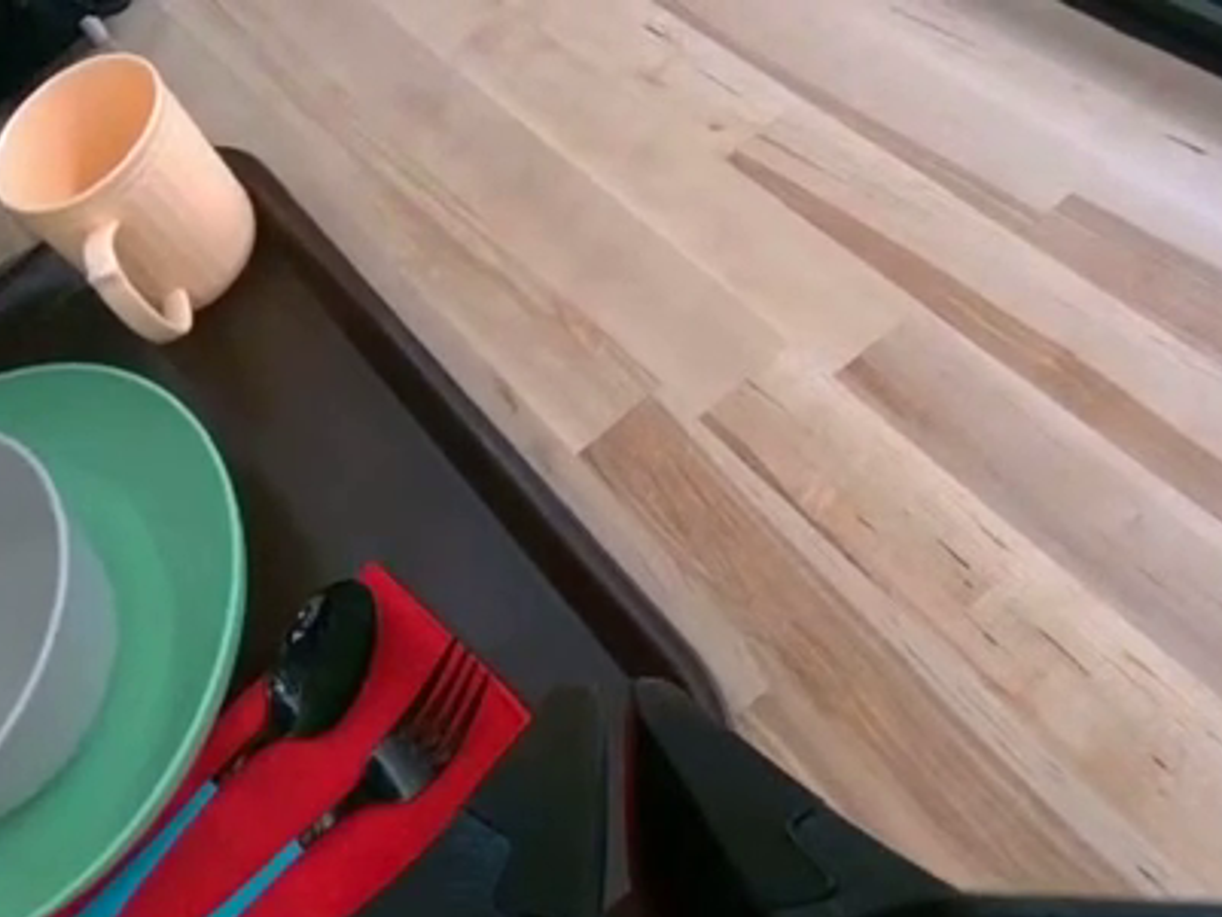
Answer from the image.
What does the peach-coloured cup measure across, in mm?
Answer:
78 mm
How far is it from the peach-coloured cup at 117,184 over to the spoon at 321,668, in mm?
Answer:
216 mm
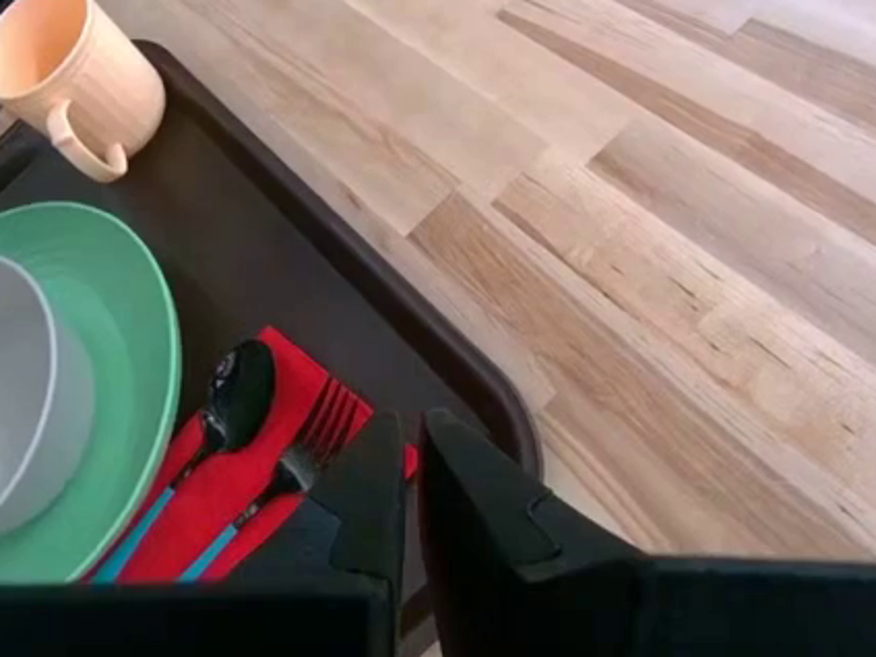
How far is it from the spoon at 234,412 over to the peach-coloured cup at 69,73, in mm?
Answer:
219 mm
